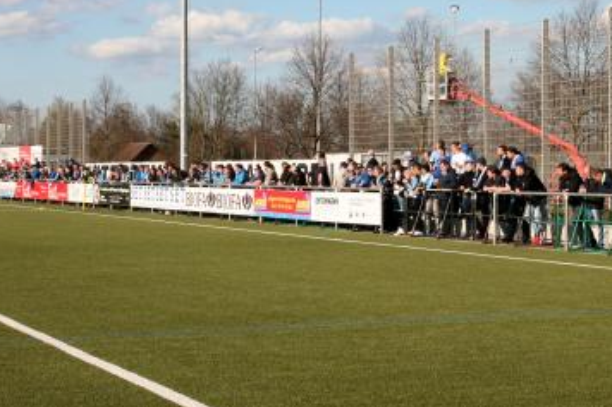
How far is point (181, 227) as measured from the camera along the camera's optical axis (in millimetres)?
30850

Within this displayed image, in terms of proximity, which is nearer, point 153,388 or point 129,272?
point 153,388

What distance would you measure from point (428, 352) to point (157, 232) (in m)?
19.4

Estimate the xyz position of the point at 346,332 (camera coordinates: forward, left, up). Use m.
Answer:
(10.58, -0.38, -1.20)

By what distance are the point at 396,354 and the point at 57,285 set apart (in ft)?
22.9

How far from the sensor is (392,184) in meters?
28.2

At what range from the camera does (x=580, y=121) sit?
89.5 feet

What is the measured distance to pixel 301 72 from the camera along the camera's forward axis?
67.7m

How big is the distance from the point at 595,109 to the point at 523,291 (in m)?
13.6

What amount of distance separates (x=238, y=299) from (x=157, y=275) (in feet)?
11.3

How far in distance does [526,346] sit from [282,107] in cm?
6419

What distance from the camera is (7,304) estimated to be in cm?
1289

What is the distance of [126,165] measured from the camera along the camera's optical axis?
54.0 m

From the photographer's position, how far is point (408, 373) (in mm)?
8394

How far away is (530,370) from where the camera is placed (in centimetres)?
849

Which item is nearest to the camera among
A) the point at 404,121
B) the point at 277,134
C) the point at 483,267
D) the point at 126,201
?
the point at 483,267

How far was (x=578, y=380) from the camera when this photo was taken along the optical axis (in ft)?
26.4

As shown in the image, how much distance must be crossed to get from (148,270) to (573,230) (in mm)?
8946

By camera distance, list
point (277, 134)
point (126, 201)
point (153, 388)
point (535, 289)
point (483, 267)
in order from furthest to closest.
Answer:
point (277, 134) > point (126, 201) > point (483, 267) > point (535, 289) > point (153, 388)

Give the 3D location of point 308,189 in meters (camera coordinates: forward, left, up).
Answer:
(31.59, -0.07, 0.39)

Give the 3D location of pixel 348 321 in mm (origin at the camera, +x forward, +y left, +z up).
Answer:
(11307, -421, -1181)

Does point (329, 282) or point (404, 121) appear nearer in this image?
point (329, 282)

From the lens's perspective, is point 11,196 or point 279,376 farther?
point 11,196
